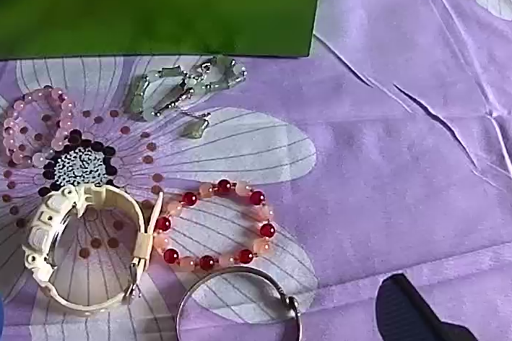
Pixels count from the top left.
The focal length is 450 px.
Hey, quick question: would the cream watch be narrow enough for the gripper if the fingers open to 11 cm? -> Yes
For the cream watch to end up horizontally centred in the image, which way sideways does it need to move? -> right
